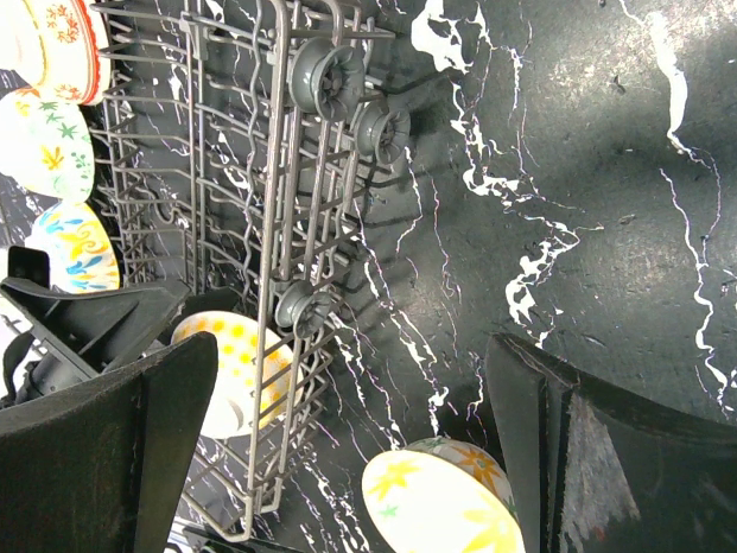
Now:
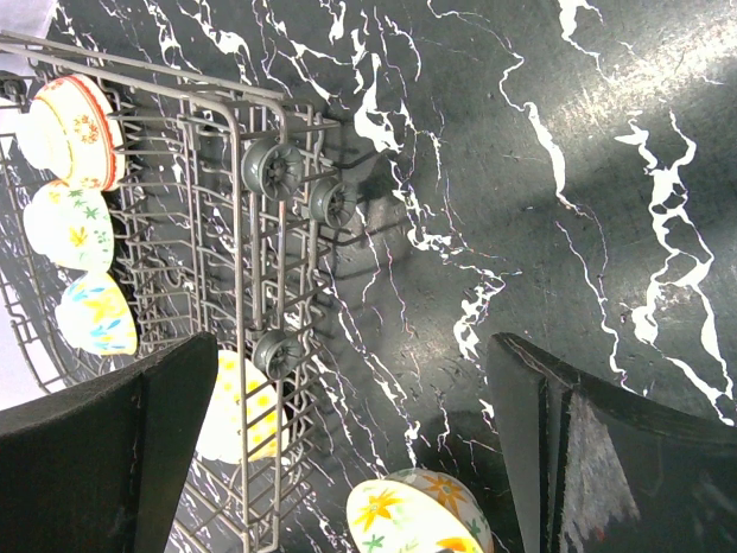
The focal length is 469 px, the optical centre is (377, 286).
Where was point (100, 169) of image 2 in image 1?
[80, 76]
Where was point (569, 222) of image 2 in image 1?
[677, 170]
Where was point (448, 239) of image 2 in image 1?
[514, 183]
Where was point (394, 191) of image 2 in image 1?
[453, 122]
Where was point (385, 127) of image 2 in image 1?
[451, 40]
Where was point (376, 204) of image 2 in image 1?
[428, 137]
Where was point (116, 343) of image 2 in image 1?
[97, 282]
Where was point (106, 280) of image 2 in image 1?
[84, 211]
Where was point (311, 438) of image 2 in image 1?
[320, 398]
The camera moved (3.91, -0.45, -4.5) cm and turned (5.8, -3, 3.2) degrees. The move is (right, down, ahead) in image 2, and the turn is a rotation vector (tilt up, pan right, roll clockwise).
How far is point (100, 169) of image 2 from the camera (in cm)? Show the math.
Match in image 1: (80, 76)
Lens distortion: small
With the camera's turn undone = (80, 76) rotated by (-5.8, 3, -3.2) degrees = (114, 151)
Parallax in y = 151 − 169 = -18 px
Pixels from centre = 151 − 286 = -135 px
Depth = (focal length × move down − pixels from centre × move ahead) / parallax = (469 × (-0.45) − (-135) × (-4.5)) / (-18) = (-211.05 − 607.5) / (-18) = -818.55 / (-18) = 45.5 cm
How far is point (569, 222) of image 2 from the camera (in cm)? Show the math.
Match in image 1: (677, 170)
Lens distortion: small
With the camera's turn undone = (677, 170) rotated by (-5.8, 3, -3.2) degrees = (700, 199)
Parallax in x = 700 − 569 = 131 px
Pixels from centre = 700 − 377 = 323 px
Depth = (focal length × move right − pixels from centre × move ahead) / parallax = (469 × 3.91 − 323 × (-4.5)) / 131 = (1833.79 − (-1453.5)) / 131 = 3287.29 / 131 = 25.1 cm
